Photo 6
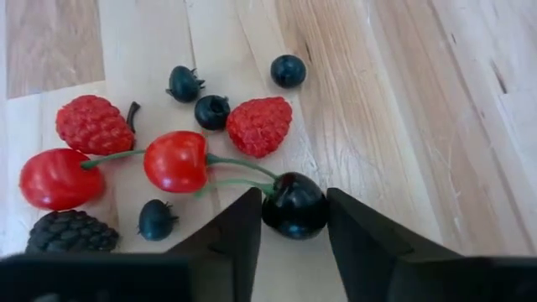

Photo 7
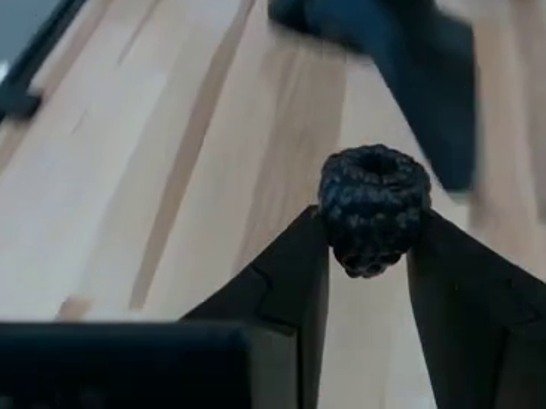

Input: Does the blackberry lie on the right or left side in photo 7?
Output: Right
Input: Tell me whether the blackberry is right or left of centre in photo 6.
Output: Left
